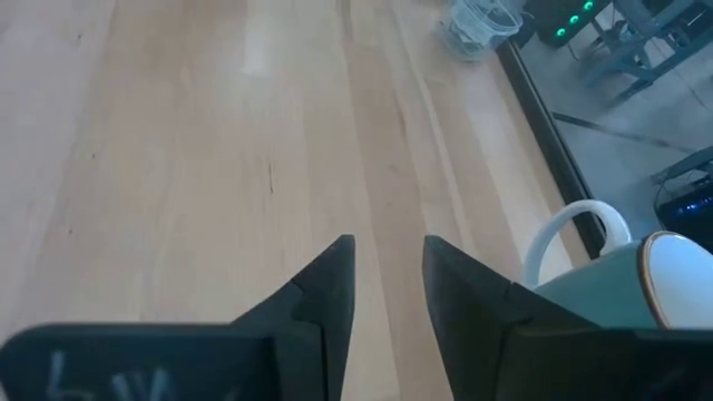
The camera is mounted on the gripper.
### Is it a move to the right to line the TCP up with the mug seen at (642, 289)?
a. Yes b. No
a

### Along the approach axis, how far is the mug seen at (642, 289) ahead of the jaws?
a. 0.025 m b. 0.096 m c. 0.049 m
c

